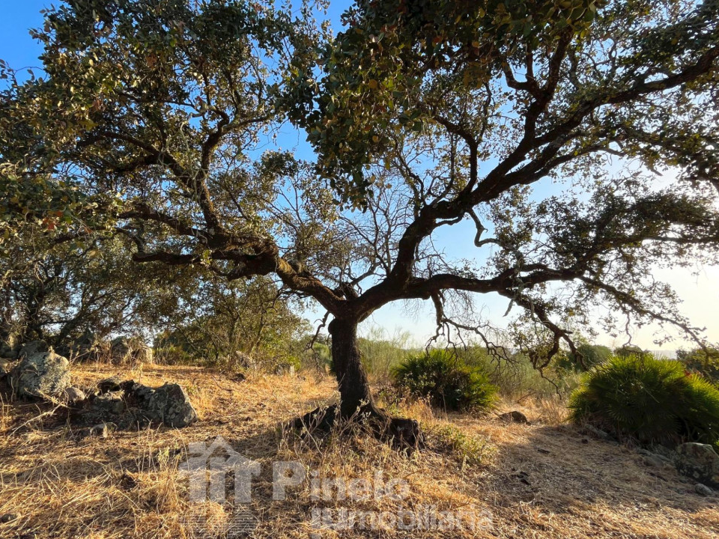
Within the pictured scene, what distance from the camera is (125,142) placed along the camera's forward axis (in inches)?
199

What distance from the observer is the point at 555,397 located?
34.4ft

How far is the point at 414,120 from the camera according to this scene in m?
2.29

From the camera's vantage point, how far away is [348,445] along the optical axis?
4.15 meters

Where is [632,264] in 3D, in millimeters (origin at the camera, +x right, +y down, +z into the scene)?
(3739, -64, 5239)

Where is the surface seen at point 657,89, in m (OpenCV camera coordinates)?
(3.18, -1.93, 4.10)

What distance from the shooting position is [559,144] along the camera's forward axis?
15.5 feet

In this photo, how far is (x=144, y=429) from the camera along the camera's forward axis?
436 centimetres

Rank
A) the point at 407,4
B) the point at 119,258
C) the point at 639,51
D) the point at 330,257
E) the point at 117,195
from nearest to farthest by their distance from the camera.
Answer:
the point at 407,4 < the point at 117,195 < the point at 639,51 < the point at 330,257 < the point at 119,258

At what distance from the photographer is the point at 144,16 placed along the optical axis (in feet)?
12.1

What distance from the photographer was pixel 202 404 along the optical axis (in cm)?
555

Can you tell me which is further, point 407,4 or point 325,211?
point 325,211

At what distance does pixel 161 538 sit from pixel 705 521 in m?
5.23

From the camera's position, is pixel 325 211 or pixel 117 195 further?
pixel 325 211

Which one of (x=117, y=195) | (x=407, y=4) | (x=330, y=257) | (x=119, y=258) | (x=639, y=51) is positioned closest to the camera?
(x=407, y=4)

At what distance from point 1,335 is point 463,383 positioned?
9502 mm

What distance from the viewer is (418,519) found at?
3.01 metres

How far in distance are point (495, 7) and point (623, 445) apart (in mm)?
7325

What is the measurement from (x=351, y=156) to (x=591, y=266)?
3790 mm

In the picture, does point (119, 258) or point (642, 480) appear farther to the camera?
point (119, 258)

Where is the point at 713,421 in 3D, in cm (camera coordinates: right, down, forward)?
(581, 252, 637)

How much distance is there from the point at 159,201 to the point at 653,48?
21.2 ft

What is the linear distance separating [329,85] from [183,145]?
8.35 ft
